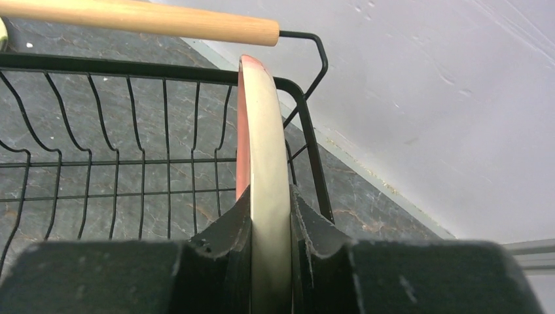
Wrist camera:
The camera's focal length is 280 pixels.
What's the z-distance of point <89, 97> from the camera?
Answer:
34.8cm
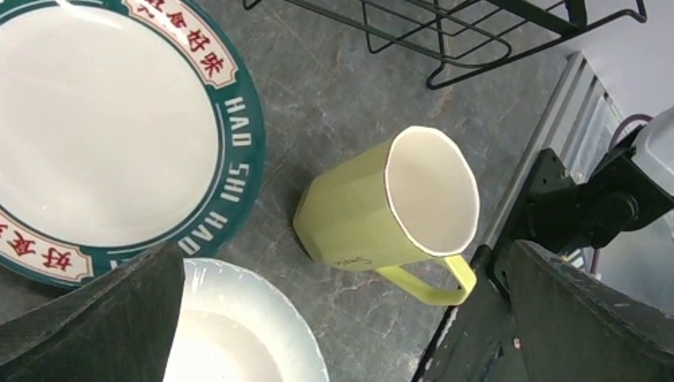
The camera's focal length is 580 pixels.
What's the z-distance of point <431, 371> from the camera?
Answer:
46.8cm
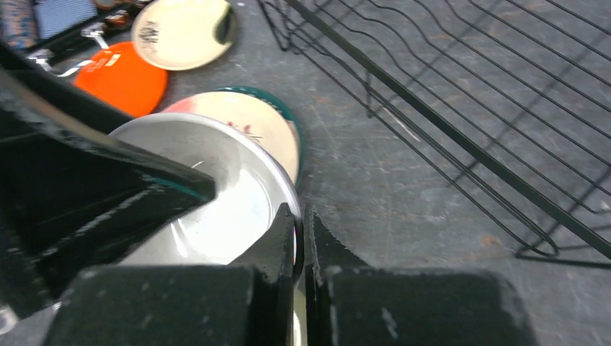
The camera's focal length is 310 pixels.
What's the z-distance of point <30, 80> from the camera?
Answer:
12.7cm
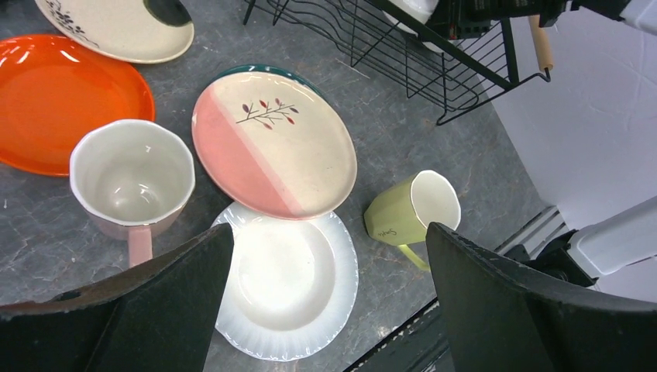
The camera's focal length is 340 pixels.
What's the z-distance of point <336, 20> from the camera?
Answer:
58.1cm
